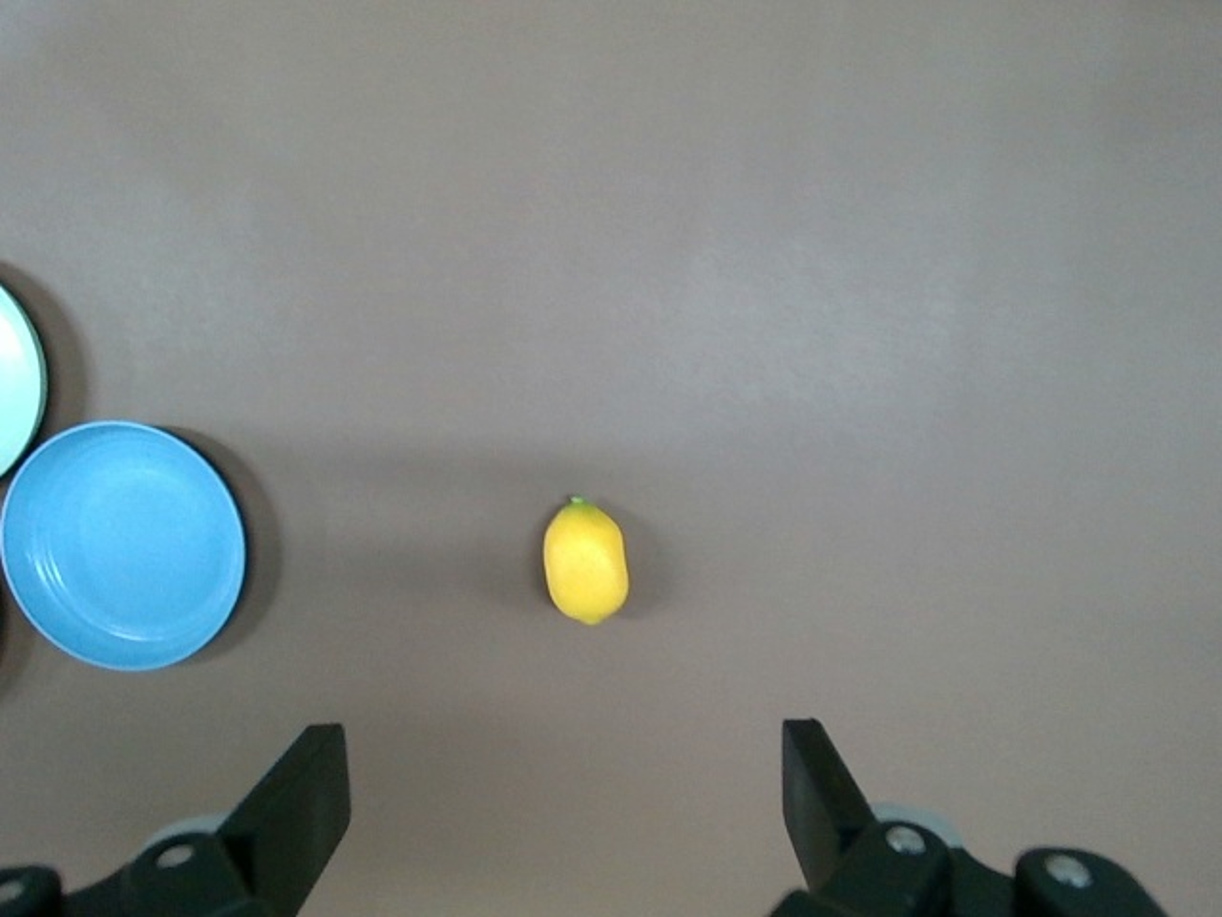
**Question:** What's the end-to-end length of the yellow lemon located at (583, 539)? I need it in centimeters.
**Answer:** 9.1 centimeters

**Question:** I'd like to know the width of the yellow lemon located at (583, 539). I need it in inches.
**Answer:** 2.3 inches

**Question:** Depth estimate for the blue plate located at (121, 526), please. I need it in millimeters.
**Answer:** 580 millimeters

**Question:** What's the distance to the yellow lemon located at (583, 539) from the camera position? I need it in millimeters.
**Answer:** 514 millimeters

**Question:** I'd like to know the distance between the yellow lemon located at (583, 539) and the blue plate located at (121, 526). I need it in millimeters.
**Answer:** 375 millimeters

